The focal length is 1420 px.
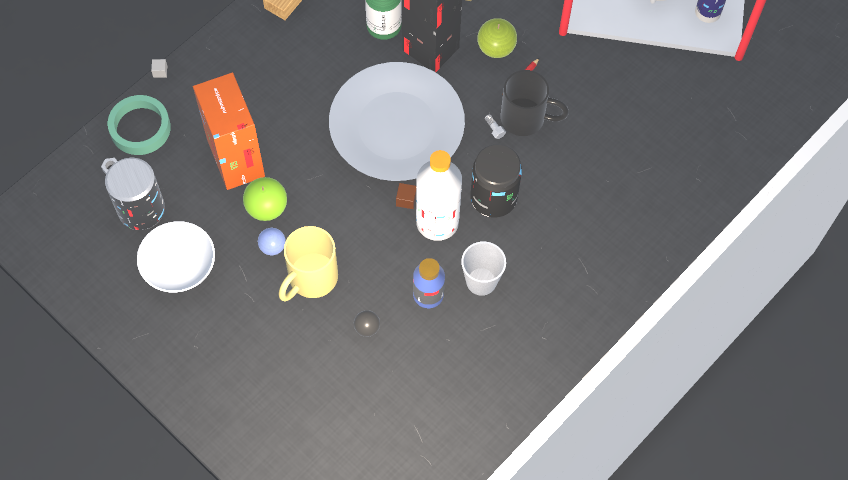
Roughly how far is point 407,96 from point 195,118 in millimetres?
346

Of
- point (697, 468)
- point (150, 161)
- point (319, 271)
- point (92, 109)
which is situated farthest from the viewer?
point (92, 109)

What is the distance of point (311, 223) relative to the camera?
7.306ft

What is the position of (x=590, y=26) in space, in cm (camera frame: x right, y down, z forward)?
(27.8, -35.7, 237.0)

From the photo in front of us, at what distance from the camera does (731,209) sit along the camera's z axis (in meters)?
2.244

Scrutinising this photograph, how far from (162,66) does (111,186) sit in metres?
0.281

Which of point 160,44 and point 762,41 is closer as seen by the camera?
point 762,41

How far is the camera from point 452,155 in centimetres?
227.9

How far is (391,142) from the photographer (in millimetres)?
2284

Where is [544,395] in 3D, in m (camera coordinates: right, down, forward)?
(0.179, 0.232, 2.113)

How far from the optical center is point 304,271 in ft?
6.845

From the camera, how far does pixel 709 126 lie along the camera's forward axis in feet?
7.566

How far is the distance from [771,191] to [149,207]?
921 millimetres

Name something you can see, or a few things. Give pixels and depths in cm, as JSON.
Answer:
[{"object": "cube", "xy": [406, 196], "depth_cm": 221.7}, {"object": "plate", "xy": [395, 119], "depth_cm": 230.1}]

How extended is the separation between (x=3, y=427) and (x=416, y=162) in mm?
1211

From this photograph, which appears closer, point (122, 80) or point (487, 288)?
point (487, 288)

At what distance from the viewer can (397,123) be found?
90.48 inches

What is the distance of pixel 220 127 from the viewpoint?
6.898 ft
